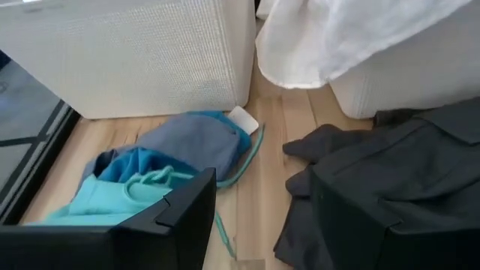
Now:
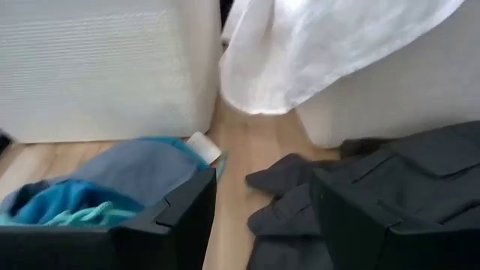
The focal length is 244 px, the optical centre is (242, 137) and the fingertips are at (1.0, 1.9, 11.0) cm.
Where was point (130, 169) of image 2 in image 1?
[184, 139]
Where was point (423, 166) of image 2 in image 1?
[455, 134]
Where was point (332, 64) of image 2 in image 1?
[366, 40]
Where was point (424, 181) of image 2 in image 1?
[455, 149]
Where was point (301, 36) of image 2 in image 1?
[337, 15]
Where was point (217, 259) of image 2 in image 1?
[259, 213]
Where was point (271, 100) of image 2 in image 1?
[306, 76]
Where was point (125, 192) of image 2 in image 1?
[181, 158]
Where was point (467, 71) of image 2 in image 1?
out of view
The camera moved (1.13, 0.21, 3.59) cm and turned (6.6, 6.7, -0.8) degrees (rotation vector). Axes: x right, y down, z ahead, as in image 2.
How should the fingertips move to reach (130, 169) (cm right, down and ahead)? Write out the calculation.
Same point in image 1: (184, 139)
Lens distortion: small
Corrected for the turn = (184, 139) rotated by (-6.6, -6.7, 0.8) degrees = (152, 167)
Shift in x = 152 − 130 = 22 px
Pixels from centre = 152 − 242 = -90 px
Depth = (focal length × move right − pixels from centre × move ahead) / shift = (244 × 1.13 − (-90) × 3.59) / 22 = (275.72 − (-323.1)) / 22 = 598.82 / 22 = 27.2 cm
Right of the camera = (x − centre x) × depth / focal length = (130 − 242) × 27.2 / 244 = -12.5 cm
Down from the camera = (y − centre y) × depth / focal length = (169 − 137) × 27.2 / 244 = 3.6 cm
From the fingertips = (right, down, depth) − fingertips = (-12.5, 3.6, 27.2) − (1.0, 1.9, 11.0) = (-13.5, 1.7, 16.2) cm
Is that point where the fingertips would close? no
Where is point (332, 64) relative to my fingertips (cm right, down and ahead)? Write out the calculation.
Same point in image 1: (366, 40)
Lens distortion: small
Corrected for the turn = (366, 40) rotated by (-6.6, -6.7, 0.8) degrees = (329, 77)
Shift in y = 77 − 64 = 13 px
Pixels from centre = 77 − 137 = -60 px
Depth = (focal length × move down − pixels from centre × move ahead) / shift = (244 × 0.21 − (-60) × 3.59) / 13 = (51.24 − (-215.4)) / 13 = 266.64 / 13 = 20.5 cm
Right of the camera ≈ 7.7 cm
Down from the camera ≈ -6.2 cm
From the fingertips = (right, down, depth) − fingertips = (7.7, -6.2, 20.5) − (1.0, 1.9, 11.0) = (6.7, -8.1, 9.5) cm
Is that point where the fingertips would close? no
